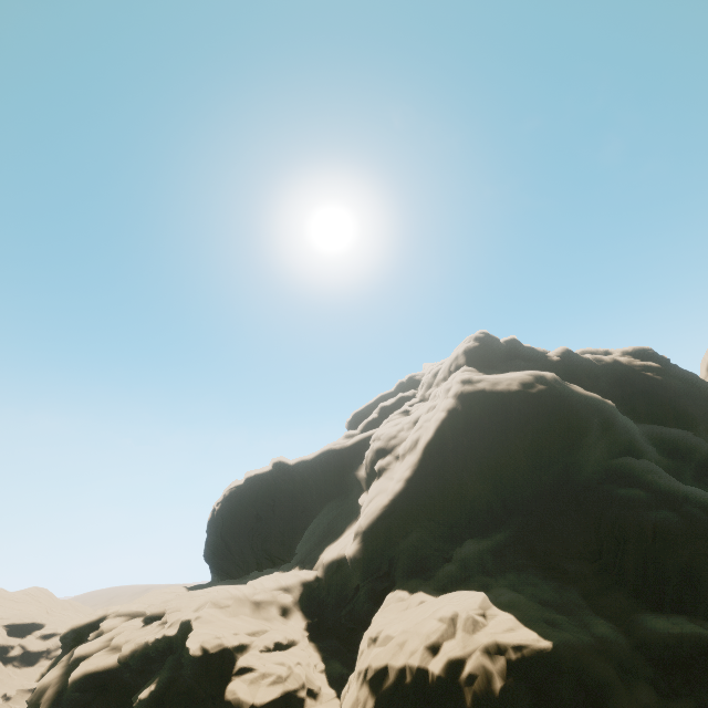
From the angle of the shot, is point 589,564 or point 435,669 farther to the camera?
point 589,564

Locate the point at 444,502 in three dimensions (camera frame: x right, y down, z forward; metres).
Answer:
(6.73, 11.11, 26.44)

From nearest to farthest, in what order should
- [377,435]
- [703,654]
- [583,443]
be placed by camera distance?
[703,654] < [583,443] < [377,435]

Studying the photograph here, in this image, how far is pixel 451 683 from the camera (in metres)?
13.4

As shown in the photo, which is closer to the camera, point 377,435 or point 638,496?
point 638,496

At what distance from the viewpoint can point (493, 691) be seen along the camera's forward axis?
12.7 m

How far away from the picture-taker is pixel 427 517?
25.5 meters

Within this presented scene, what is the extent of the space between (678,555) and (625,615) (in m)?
4.50

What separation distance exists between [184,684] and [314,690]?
6.39 meters

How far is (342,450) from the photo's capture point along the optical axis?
136 feet

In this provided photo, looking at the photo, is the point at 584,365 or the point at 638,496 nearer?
the point at 638,496

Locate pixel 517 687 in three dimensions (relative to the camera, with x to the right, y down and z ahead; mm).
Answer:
(5949, 12160, 12906)

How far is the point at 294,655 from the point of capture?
1930 centimetres

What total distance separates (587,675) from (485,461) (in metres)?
13.6

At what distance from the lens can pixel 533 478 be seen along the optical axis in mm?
25406

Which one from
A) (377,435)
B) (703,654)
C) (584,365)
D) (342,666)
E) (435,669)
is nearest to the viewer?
(435,669)

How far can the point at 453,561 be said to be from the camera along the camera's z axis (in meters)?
21.7

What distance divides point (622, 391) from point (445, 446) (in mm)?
29422

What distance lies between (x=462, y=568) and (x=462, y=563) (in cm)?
47

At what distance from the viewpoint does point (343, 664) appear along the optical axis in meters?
21.2

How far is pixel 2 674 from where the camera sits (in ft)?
184

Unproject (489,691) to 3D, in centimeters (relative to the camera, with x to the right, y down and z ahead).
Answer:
(487, 1213, 1271)

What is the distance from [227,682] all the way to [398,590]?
9441 millimetres
